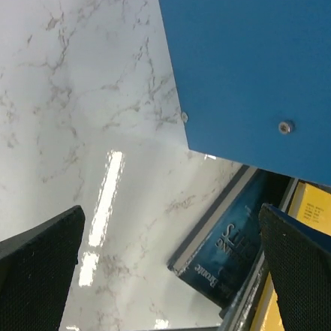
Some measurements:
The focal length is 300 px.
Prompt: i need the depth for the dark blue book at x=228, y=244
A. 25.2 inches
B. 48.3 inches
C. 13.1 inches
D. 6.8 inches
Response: C. 13.1 inches

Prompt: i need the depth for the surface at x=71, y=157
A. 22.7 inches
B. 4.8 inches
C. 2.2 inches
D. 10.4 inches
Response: D. 10.4 inches

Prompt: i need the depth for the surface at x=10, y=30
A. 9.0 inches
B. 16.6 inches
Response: A. 9.0 inches

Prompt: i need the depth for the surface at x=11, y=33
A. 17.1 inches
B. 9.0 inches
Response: B. 9.0 inches

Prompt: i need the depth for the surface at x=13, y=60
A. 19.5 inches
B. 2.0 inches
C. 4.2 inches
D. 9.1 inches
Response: D. 9.1 inches

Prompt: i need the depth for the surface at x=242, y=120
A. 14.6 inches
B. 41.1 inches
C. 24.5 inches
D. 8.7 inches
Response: D. 8.7 inches

